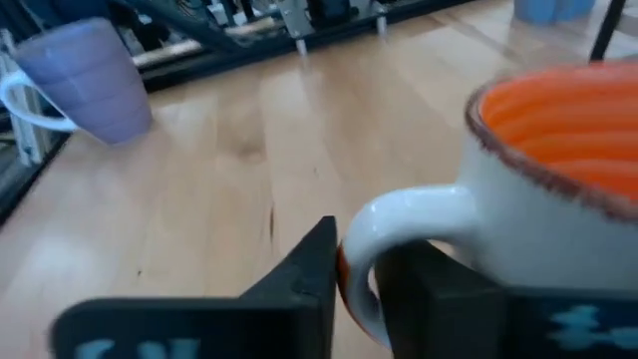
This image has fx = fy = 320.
Query: Would you say pixel (402, 220) or pixel (31, 72) is farther from the camera?
Result: Pixel (31, 72).
Query: Of pixel (506, 204) and pixel (190, 244), which is a longer way from the camera?
Result: Pixel (190, 244).
Query: Need depth of pixel (121, 186) from the camera. [millimetres]
Result: 283 mm.
Query: Taking depth into account, what's the distance between pixel (506, 204) and pixel (190, 244) (millimetres)?
Result: 197 mm.
